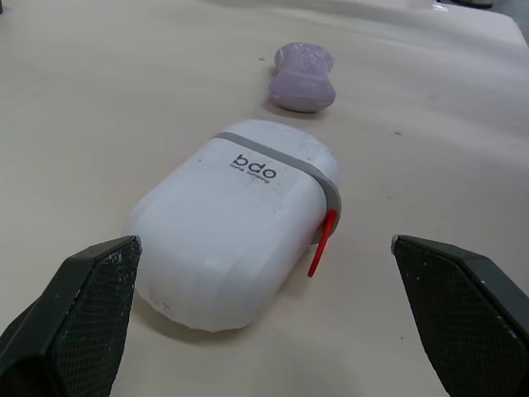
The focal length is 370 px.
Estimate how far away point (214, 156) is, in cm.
14.6
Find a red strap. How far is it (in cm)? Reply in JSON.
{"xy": [331, 216], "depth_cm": 14.8}
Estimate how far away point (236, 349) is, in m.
0.126
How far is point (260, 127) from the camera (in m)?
0.164
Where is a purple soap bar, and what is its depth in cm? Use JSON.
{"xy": [302, 87], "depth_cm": 24.7}
